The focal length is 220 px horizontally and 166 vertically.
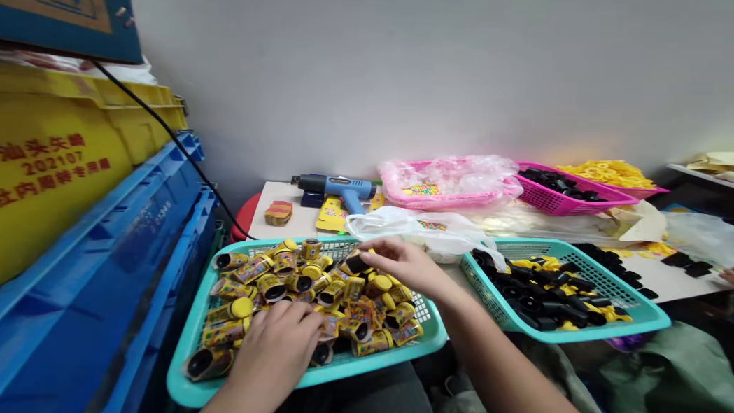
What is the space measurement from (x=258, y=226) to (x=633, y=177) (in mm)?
1251

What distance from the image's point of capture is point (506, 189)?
1.940ft

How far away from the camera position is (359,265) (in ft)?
1.005

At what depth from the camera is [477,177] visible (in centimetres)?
66.3

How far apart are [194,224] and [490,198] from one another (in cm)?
74.6

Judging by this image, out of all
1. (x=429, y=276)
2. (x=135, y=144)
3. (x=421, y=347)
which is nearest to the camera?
(x=429, y=276)

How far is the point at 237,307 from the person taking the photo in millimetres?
303

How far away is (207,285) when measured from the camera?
32.7cm

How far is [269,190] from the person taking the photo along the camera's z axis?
69.9 centimetres

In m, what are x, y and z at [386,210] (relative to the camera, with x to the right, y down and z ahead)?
(0.045, 0.011, 0.520)

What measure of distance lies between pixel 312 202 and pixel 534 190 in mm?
664

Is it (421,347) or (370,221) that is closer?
(421,347)

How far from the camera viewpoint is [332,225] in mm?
578

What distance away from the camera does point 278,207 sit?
582 millimetres

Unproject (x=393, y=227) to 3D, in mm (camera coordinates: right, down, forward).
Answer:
(61, 63, 506)

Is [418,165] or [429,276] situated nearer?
[429,276]

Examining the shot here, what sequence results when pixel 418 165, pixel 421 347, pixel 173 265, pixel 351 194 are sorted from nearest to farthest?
pixel 421 347
pixel 173 265
pixel 351 194
pixel 418 165

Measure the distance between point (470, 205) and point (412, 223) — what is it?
0.193 m

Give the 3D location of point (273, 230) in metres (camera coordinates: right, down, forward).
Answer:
(-0.245, 0.083, 0.573)

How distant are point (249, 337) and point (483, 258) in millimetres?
493

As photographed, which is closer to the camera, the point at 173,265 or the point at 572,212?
the point at 173,265

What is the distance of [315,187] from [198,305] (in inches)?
16.37

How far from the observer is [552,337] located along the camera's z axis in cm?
36.5
